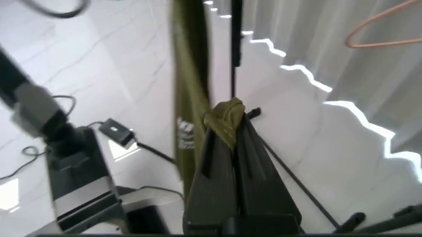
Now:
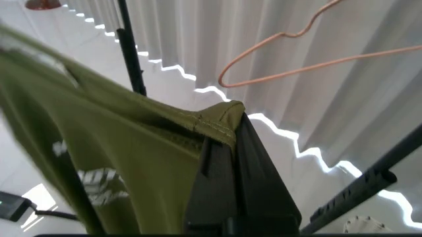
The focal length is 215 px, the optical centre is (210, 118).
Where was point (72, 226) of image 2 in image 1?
[159, 161]
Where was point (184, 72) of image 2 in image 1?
[273, 47]
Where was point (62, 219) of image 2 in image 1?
[153, 154]
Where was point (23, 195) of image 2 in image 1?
[128, 128]
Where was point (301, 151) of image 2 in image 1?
[392, 151]
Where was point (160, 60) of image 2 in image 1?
[251, 32]
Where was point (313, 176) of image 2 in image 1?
[402, 182]
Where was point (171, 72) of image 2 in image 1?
[259, 45]
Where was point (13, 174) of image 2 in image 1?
[123, 112]
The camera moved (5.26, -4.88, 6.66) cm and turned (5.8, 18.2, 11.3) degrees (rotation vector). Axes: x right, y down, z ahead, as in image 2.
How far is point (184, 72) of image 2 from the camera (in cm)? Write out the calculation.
Same point in image 1: (273, 47)
Lens distortion: small
With the camera's turn undone = (273, 47) rotated by (-5.8, -18.2, -11.3) degrees = (191, 69)
Parallax in x = 191 - 184 = 7 px, too small to triangulate
Depth: about 174.1 cm
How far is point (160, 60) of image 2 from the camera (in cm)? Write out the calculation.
Same point in image 1: (251, 32)
Lens distortion: small
With the camera's turn undone = (251, 32) rotated by (-5.8, -18.2, -11.3) degrees = (167, 57)
Parallax in x = 167 - 160 = 7 px, too small to triangulate
Depth: about 183.8 cm
